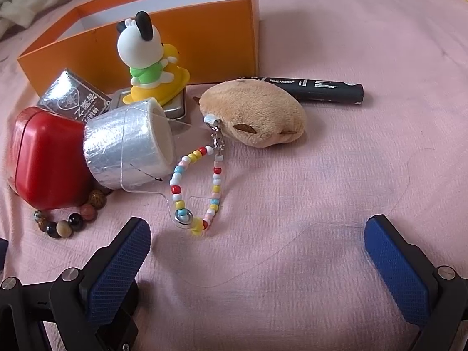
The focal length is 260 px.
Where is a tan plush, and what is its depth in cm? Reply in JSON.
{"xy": [256, 113], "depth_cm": 12.4}
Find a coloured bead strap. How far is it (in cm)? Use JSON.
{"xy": [184, 216], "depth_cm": 10.5}
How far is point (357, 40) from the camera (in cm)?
22.3
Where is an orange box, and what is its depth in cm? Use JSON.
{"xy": [207, 13], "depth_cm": 15.0}
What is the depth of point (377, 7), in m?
0.287
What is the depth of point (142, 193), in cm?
13.1
